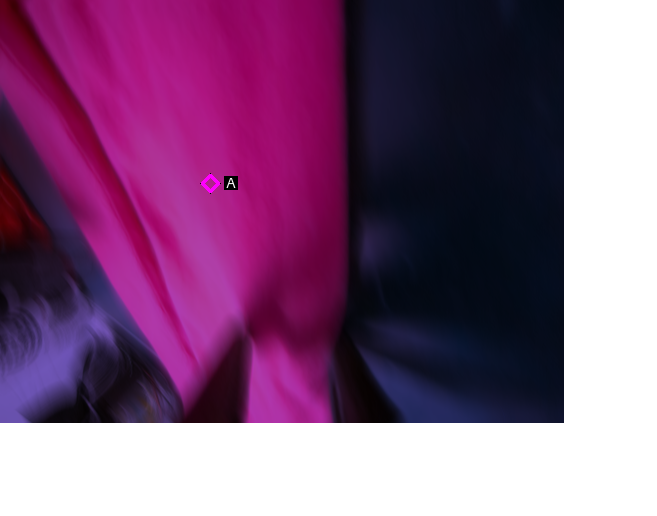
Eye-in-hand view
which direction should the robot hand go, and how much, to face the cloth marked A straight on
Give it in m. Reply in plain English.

Just 0.023 m left and 0.059 m up.

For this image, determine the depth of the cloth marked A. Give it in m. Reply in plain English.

0.081 m, roughly.

